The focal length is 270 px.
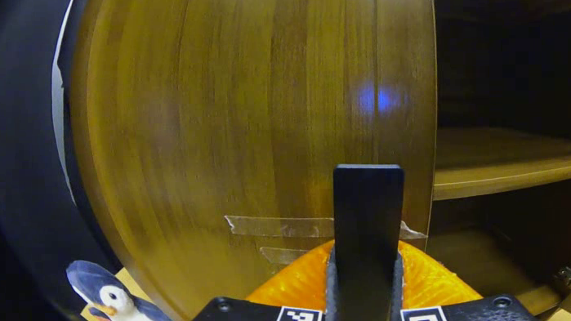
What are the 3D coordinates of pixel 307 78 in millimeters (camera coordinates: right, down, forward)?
(10, -48, 130)

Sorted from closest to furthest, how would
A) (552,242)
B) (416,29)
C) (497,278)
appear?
1. (416,29)
2. (552,242)
3. (497,278)

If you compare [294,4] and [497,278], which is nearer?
[294,4]

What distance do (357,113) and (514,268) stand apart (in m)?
0.45

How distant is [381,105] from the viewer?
123 millimetres

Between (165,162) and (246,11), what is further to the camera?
(165,162)

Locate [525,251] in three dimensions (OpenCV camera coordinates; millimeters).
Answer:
(371, 198, 274)

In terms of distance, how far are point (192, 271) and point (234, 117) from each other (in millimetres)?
154

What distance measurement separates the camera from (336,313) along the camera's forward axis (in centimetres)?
8.0

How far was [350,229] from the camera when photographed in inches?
4.17

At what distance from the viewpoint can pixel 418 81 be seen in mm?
115

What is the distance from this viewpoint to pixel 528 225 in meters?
0.28

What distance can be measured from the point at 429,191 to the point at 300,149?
0.08 metres

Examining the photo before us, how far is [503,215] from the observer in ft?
1.16

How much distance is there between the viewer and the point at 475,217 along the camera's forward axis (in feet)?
1.46

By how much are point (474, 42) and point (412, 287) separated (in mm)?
483

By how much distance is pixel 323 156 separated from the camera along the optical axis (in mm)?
141
